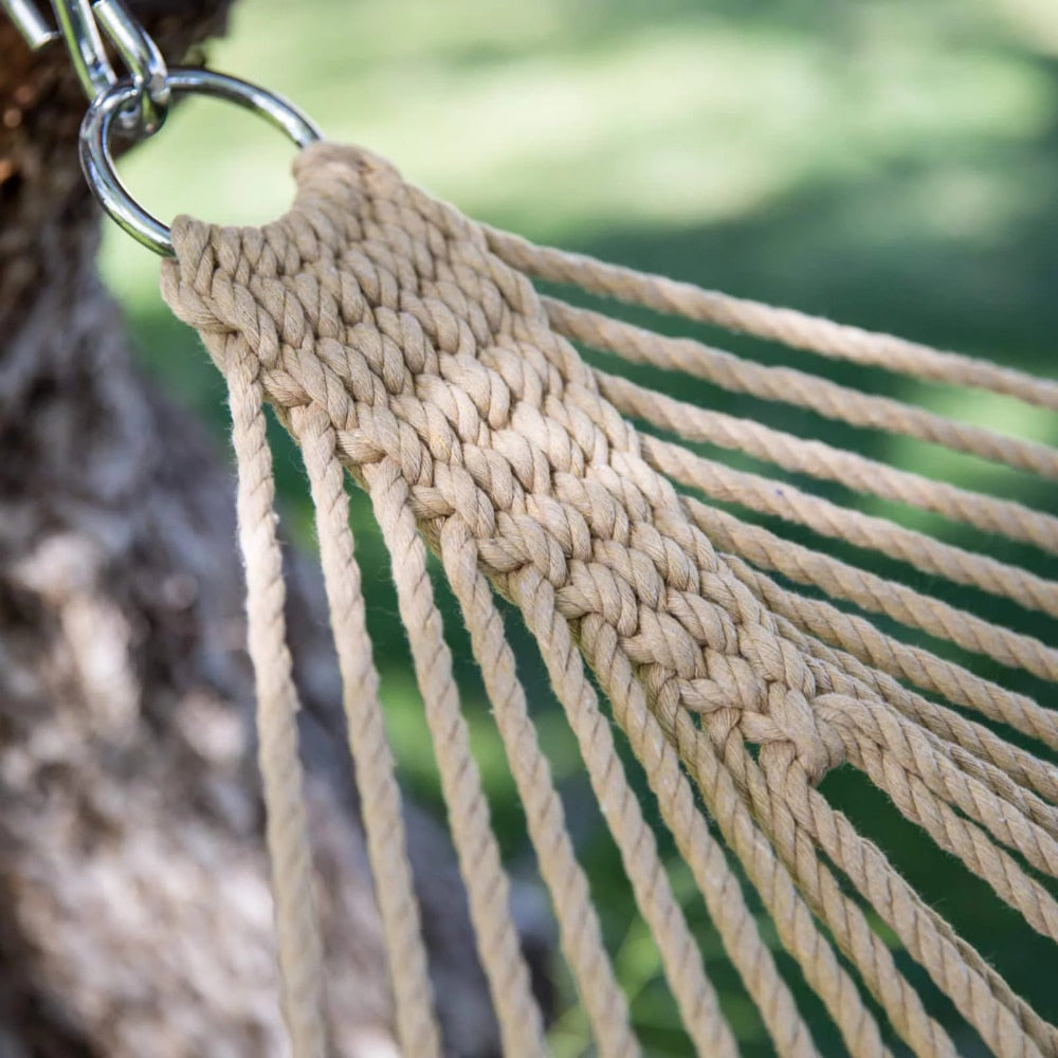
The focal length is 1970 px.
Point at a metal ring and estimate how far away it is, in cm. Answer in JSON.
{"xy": [178, 85], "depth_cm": 52.1}
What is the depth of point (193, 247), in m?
0.481
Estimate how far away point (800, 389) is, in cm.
54.0
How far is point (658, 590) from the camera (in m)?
0.471
